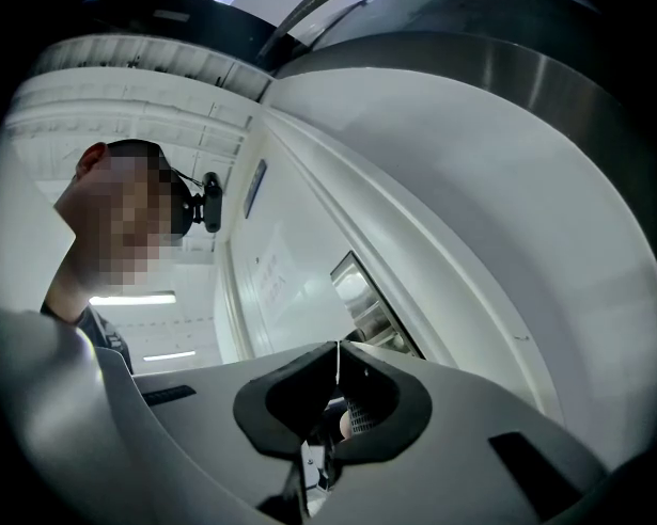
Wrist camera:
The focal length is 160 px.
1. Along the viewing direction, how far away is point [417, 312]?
Depth: 0.164 m.
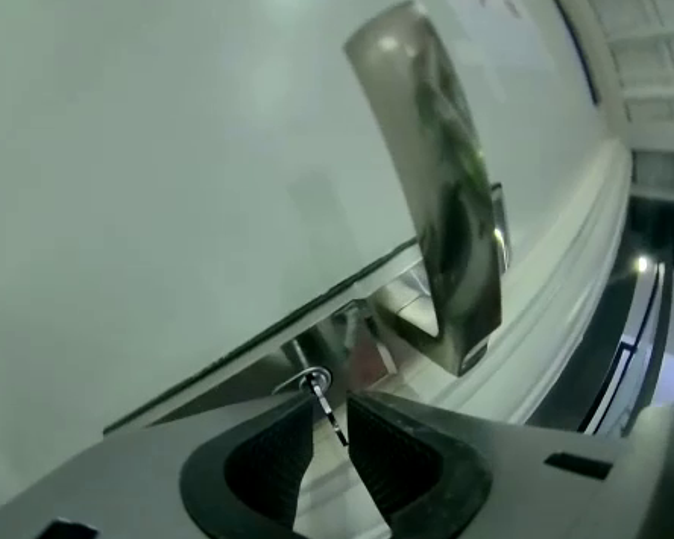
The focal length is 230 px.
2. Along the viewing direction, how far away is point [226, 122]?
Depth: 0.081 m.
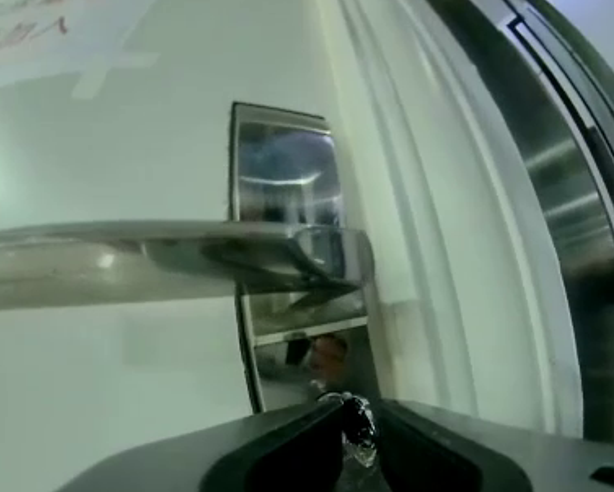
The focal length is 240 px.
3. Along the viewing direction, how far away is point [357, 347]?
Depth: 0.114 m.
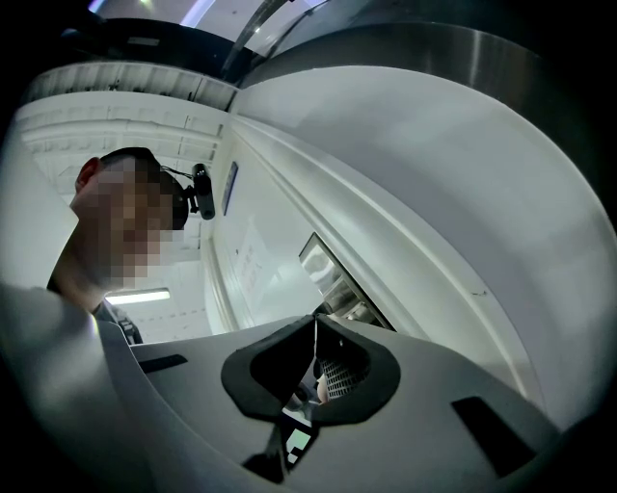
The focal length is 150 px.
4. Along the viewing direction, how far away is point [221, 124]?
Depth: 0.741 m.
